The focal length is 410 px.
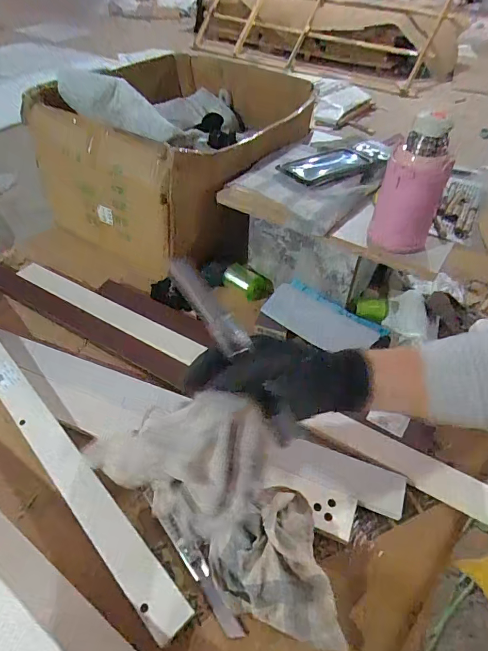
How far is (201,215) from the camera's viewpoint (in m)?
0.84

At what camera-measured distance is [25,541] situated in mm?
532

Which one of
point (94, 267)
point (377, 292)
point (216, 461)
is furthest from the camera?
point (94, 267)

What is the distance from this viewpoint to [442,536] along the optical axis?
0.57m

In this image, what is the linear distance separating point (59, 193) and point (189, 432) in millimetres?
764

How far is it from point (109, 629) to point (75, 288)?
611 mm

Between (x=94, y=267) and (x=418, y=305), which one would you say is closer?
(x=418, y=305)

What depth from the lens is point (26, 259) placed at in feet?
3.15

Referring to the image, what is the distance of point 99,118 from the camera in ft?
3.11

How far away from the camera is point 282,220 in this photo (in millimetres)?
743

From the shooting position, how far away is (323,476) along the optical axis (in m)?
0.59

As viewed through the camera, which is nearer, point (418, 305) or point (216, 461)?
point (216, 461)

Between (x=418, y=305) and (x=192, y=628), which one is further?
(x=418, y=305)

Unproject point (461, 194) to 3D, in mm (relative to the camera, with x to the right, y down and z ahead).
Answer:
(418, -252, 791)

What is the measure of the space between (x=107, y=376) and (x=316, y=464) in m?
0.38

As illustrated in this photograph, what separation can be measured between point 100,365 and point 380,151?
27.33 inches

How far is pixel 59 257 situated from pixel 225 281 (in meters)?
0.44

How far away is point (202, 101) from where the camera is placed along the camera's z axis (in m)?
1.14

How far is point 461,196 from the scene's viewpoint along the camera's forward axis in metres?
0.79

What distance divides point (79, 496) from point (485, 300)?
868 mm

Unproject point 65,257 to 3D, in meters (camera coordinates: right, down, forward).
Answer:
(-0.438, -0.168, 1.012)

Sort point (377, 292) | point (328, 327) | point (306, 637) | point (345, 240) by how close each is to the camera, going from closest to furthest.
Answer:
1. point (306, 637)
2. point (345, 240)
3. point (328, 327)
4. point (377, 292)

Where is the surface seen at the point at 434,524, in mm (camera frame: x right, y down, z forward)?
(266, 279, 577)
